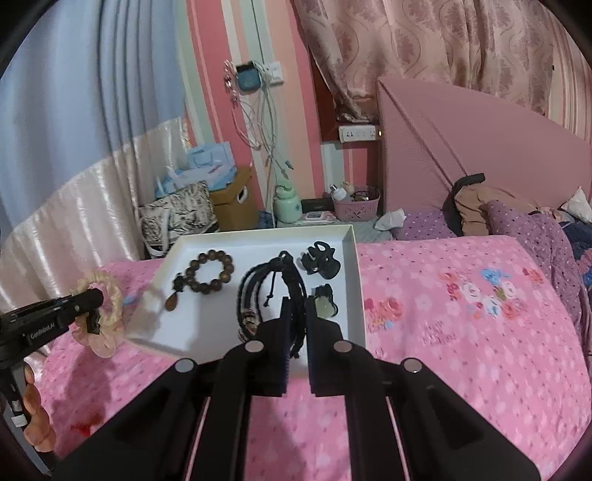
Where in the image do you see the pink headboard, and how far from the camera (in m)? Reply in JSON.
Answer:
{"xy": [463, 141], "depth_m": 0.669}

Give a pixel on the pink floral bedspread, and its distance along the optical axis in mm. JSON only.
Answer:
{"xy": [463, 333], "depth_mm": 209}

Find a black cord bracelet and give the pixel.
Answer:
(255, 285)

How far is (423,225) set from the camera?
2.488ft

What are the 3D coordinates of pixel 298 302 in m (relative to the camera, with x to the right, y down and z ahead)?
(0.001, 0.034, 0.125)

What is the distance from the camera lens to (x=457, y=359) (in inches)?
7.41

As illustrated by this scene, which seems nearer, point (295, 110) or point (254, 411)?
point (254, 411)

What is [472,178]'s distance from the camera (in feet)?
2.335

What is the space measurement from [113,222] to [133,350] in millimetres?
366

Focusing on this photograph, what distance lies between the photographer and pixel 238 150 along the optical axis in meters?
0.904

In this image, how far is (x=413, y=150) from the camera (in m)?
0.718

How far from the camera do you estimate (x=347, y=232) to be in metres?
0.369

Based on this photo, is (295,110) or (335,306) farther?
(295,110)

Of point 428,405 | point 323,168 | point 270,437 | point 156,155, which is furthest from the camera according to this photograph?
point 323,168

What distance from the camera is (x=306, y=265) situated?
1.073 ft

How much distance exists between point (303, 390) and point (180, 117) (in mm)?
1038

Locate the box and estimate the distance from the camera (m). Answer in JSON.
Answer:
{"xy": [207, 241], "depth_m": 0.412}

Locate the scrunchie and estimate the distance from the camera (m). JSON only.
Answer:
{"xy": [111, 322], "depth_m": 0.139}

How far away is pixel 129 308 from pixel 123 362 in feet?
0.335

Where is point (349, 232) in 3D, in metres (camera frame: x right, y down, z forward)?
(0.085, -0.017, 0.366)

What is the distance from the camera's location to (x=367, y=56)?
0.603 metres

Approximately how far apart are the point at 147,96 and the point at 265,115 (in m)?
0.481
